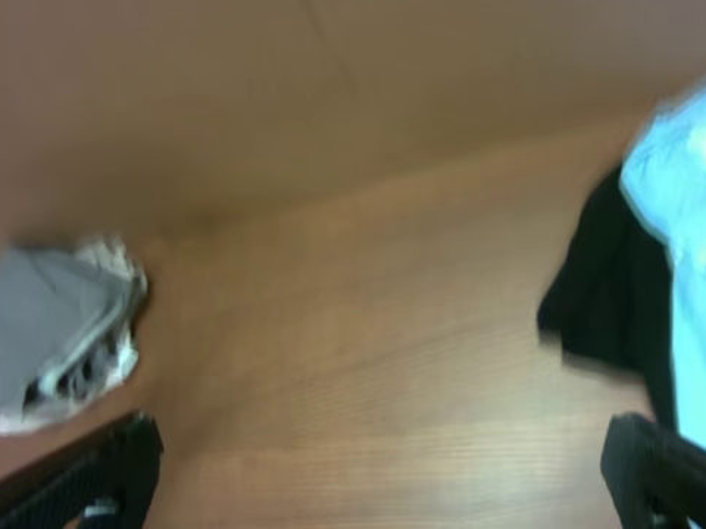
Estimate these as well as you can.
Query: Is the distance from the camera to pixel <640, 81> smaller than the distance from the camera to pixel <9, 470>?
Result: yep
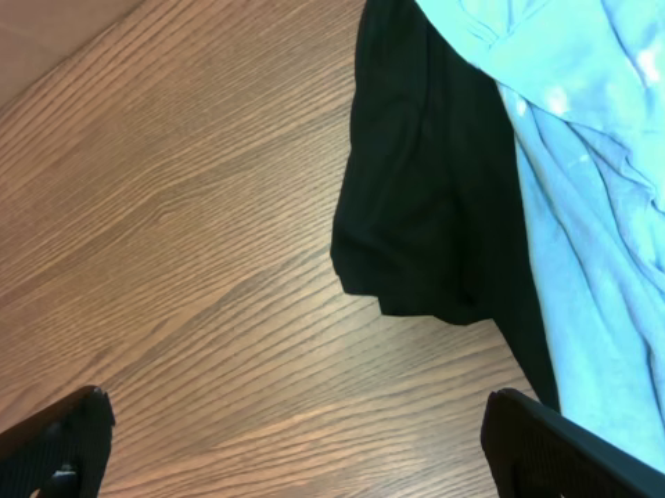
Query: Is the distance from the camera to pixel <646, 269> smaller than the distance from the camera to pixel <401, 343>?
Result: yep
